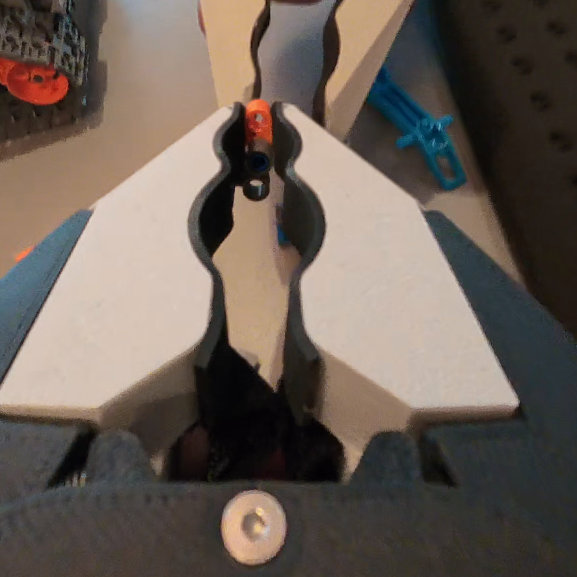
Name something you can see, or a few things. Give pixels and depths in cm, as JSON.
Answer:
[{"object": "tiny orange-and-blue plastic pin", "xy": [257, 134], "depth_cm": 13.3}]

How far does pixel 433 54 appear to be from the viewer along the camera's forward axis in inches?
10.17

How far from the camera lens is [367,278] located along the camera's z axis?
84 mm

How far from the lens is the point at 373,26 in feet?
0.491

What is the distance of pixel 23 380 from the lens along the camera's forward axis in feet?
0.228

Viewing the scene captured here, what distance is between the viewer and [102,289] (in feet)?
0.262

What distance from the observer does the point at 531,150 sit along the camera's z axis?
20.7 cm

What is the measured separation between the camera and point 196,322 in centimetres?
7.6

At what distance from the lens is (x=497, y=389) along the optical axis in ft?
0.235
